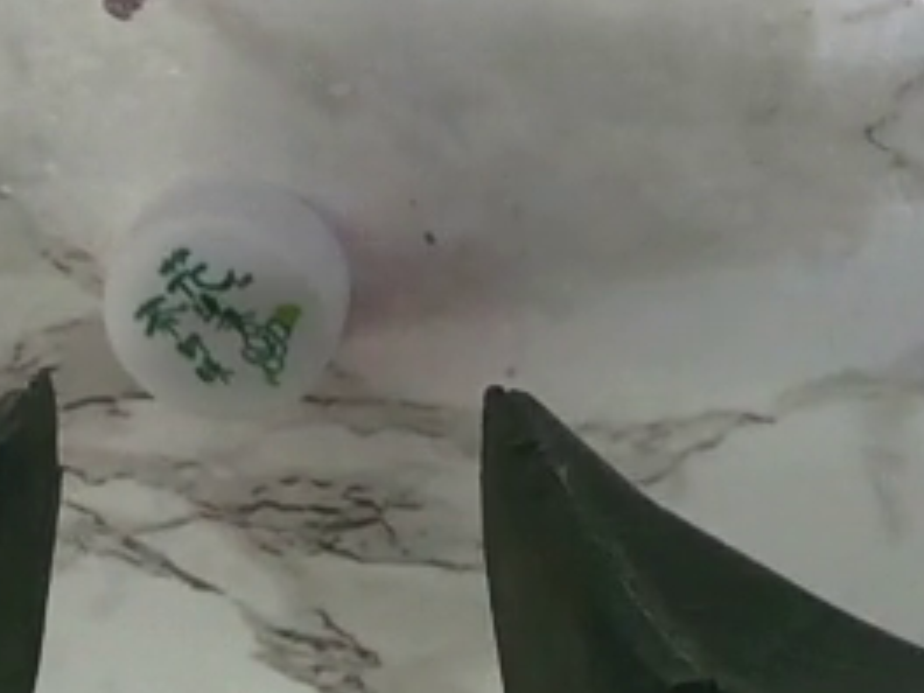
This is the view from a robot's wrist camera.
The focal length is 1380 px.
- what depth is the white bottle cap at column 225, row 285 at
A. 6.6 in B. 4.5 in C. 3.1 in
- A
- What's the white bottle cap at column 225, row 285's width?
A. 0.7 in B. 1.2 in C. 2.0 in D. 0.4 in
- B
